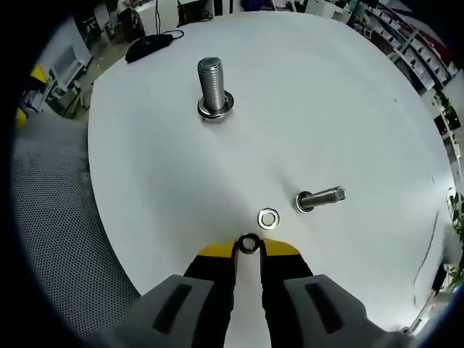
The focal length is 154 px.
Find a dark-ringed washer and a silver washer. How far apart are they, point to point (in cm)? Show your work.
Dark-ringed washer: at (248, 244), depth ≈ 12.0 cm
Silver washer: at (268, 217), depth ≈ 12.7 cm
Offset in the image plane ≈ 2.7 cm
Depth offset = 12.7 - 12.0 = 0.7 cm
Straight-line distance = sqrt(offset in the image plane^2 + depth offset^2) = sqrt(2.7^2 + 0.7^2) = 2.8 cm
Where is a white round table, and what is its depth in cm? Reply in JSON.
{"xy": [340, 94], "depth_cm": 17.3}
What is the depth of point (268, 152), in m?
0.143
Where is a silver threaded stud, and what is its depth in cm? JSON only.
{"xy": [212, 87], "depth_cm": 10.9}
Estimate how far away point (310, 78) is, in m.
0.177
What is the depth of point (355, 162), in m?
0.144
